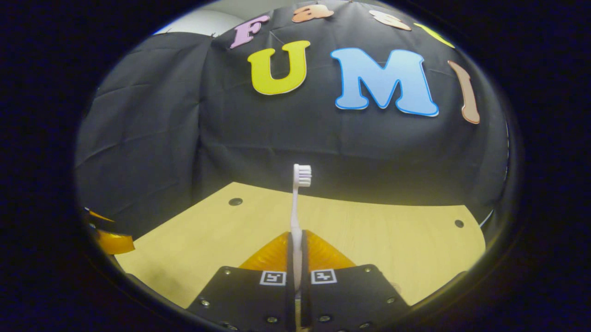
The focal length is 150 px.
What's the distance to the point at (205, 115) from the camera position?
Roughly 69.2 centimeters.
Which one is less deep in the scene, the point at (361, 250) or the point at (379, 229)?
That would be the point at (361, 250).
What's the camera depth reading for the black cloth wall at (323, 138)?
Roughly 51.3 centimeters.
